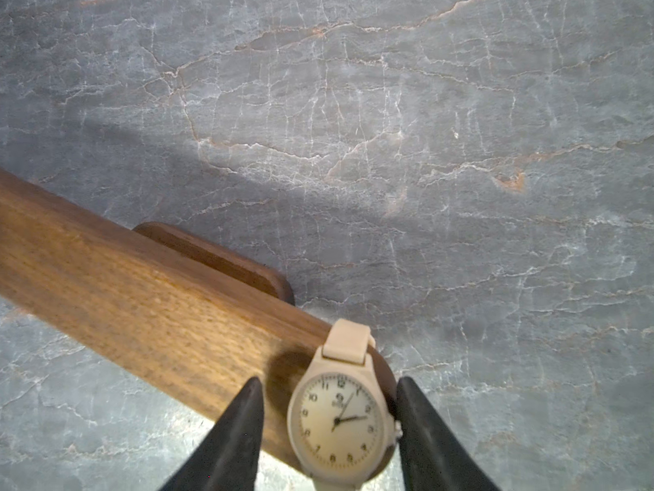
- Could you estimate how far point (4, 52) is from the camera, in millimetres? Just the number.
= 256
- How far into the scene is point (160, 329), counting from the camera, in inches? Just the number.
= 4.3
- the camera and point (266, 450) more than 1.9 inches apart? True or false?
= True
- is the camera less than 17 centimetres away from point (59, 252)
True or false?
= True
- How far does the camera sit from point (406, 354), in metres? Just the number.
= 0.174
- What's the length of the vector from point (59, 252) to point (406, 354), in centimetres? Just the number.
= 18.6
